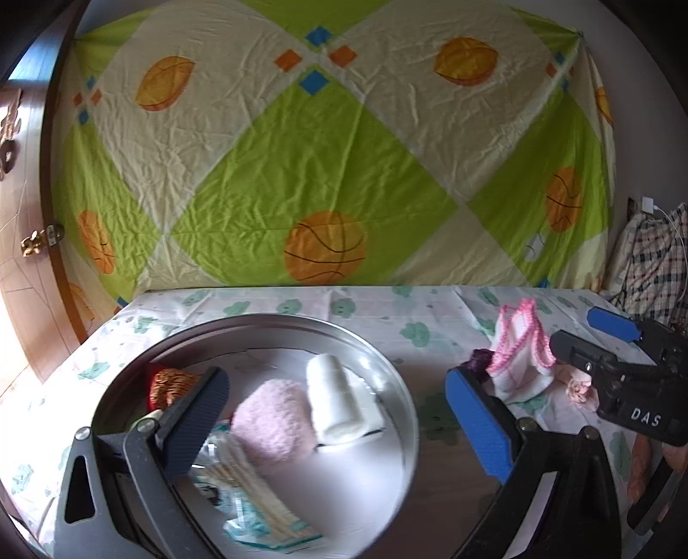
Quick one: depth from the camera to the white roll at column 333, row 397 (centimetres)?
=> 18.0 centimetres
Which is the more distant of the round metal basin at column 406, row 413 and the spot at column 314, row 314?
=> the spot at column 314, row 314
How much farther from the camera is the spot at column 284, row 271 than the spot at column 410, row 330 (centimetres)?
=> 10.8 centimetres
